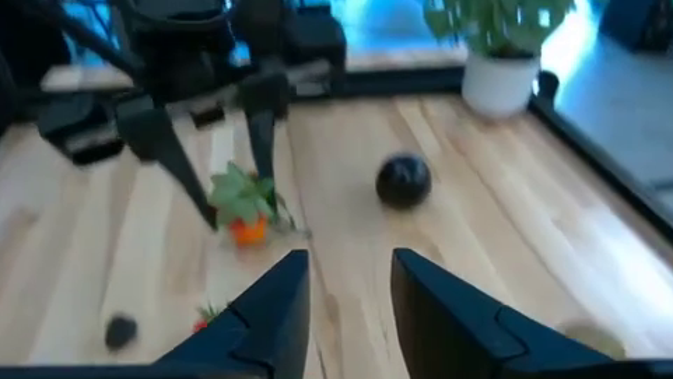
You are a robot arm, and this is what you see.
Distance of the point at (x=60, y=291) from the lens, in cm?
about 38.7 cm

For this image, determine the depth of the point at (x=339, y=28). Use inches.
about 11.0 in

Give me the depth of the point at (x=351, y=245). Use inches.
about 17.5 in

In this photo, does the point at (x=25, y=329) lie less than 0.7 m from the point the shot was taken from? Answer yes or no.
yes

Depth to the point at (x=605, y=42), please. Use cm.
about 324.8 cm

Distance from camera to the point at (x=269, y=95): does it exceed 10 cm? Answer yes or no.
yes

